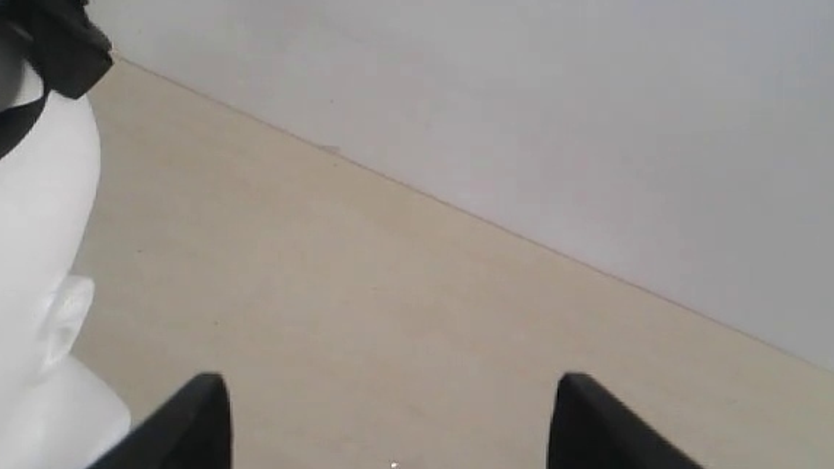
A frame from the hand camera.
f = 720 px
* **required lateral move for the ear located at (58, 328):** Left
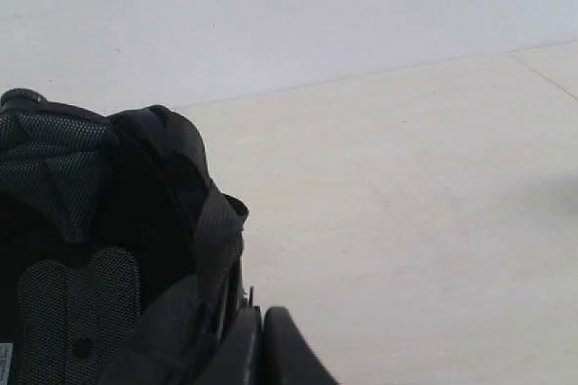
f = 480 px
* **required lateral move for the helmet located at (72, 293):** Left
